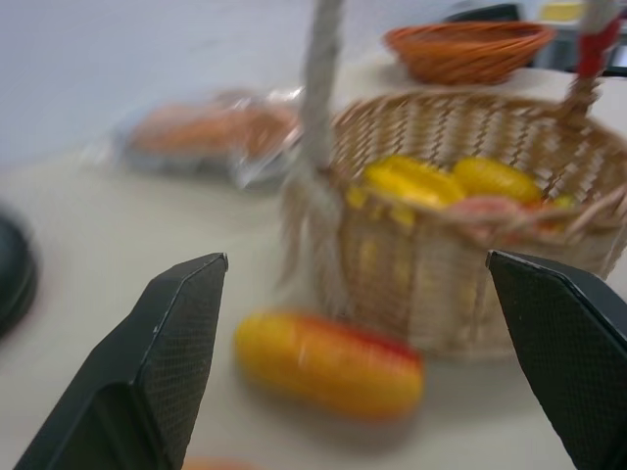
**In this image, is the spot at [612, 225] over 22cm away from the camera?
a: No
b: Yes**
a

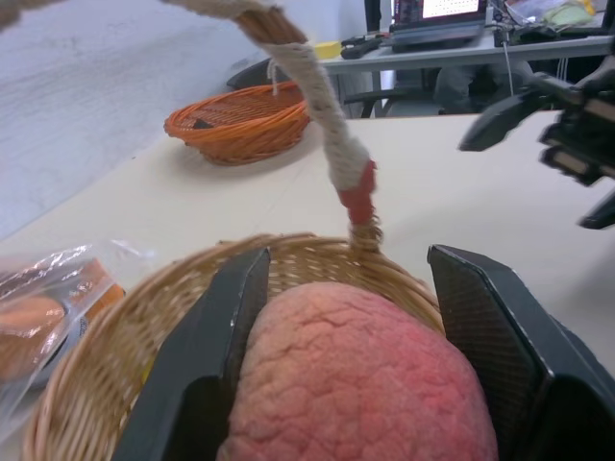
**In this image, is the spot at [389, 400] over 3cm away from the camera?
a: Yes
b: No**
a

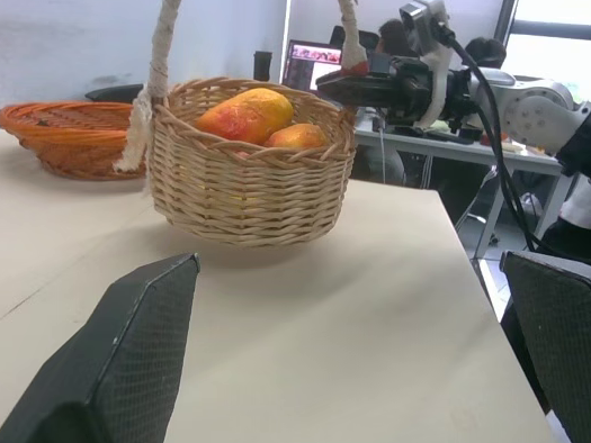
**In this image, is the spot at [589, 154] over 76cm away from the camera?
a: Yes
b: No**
b

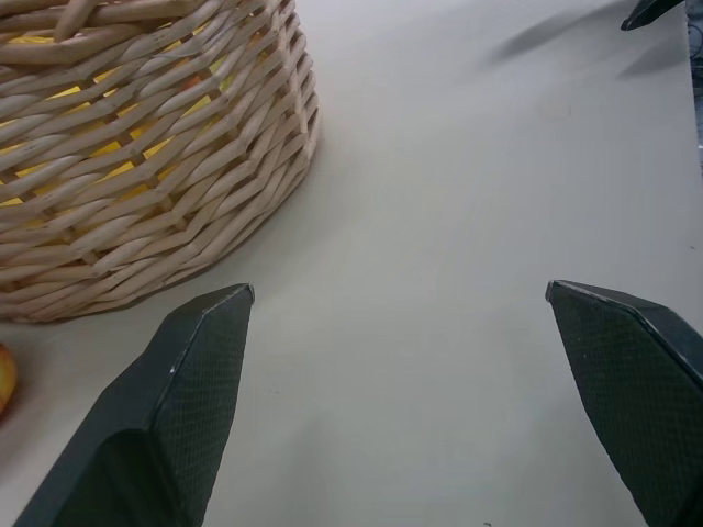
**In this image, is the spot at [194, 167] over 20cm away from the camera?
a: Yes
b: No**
b

